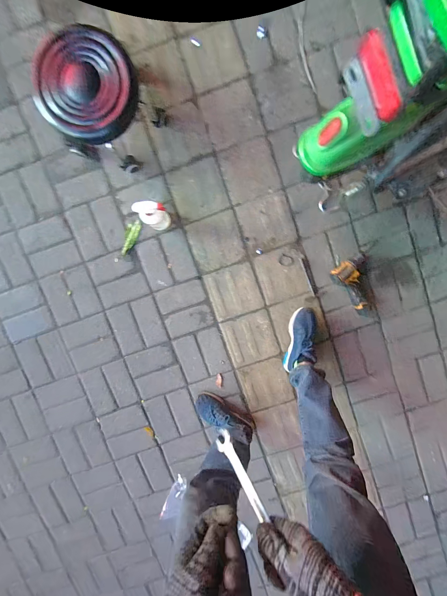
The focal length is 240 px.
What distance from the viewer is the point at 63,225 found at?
3.034 ft

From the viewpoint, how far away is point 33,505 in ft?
3.342

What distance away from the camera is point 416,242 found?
92.3 cm

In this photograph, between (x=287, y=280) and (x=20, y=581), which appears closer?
(x=287, y=280)

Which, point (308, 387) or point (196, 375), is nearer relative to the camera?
point (308, 387)

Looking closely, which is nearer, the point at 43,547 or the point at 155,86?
the point at 155,86

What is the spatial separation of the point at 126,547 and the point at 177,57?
1968mm

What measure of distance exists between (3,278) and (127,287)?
0.482 m

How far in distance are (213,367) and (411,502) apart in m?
1.043

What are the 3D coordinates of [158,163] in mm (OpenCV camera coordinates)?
(-247, -513, 926)

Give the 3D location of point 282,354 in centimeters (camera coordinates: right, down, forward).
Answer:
(23.5, 22.2, 96.1)

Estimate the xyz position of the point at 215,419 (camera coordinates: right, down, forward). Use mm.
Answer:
(-29, 465, 931)

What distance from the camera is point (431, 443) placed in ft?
3.338

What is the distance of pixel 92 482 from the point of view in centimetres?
102.6

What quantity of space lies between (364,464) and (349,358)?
1.547ft

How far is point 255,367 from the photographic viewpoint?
3.176 ft

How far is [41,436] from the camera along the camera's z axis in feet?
3.285

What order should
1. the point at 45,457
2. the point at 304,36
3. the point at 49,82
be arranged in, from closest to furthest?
the point at 49,82, the point at 304,36, the point at 45,457

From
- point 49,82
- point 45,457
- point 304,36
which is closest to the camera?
point 49,82

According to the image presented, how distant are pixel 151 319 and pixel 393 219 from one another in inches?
39.00

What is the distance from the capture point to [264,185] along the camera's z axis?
2.916ft

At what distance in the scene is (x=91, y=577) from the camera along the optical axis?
1.087 meters

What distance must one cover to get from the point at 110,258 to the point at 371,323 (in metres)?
1.034
